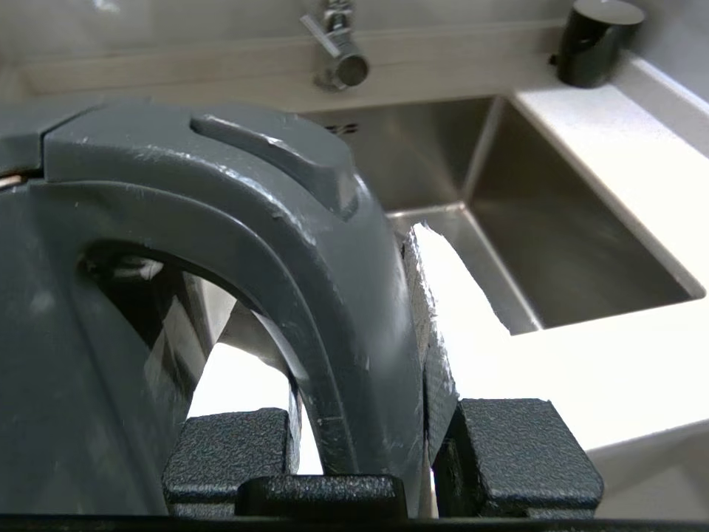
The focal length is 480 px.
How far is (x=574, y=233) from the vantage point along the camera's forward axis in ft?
2.084

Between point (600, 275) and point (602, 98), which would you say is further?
point (602, 98)

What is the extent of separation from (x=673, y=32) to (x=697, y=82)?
0.079 metres

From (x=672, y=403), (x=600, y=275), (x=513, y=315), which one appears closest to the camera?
(x=672, y=403)

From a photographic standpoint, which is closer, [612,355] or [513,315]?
[612,355]

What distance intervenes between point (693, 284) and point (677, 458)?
201mm

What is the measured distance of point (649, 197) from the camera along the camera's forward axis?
0.577 metres

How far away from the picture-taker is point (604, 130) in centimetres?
66.8

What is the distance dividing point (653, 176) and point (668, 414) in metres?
0.328

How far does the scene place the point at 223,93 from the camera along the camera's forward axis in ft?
2.162

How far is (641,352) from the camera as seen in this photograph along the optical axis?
43.0 cm

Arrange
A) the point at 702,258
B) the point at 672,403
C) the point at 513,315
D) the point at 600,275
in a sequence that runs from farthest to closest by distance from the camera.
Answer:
the point at 513,315 → the point at 600,275 → the point at 702,258 → the point at 672,403

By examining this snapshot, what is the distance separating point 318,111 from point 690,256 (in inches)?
18.27

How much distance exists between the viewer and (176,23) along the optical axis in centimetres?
62.0

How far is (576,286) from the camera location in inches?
25.28

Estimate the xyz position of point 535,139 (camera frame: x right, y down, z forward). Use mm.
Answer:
(246, -173, 684)

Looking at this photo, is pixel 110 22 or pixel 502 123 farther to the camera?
pixel 502 123

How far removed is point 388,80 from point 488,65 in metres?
0.161

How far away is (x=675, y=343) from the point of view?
0.440m

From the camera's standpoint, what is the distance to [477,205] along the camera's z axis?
0.834m

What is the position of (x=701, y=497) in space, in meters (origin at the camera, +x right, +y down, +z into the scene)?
(0.362, 0.243, 0.533)

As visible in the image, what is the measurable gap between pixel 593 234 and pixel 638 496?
0.327m

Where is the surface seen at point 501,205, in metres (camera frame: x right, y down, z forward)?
(0.226, -0.095, 0.777)
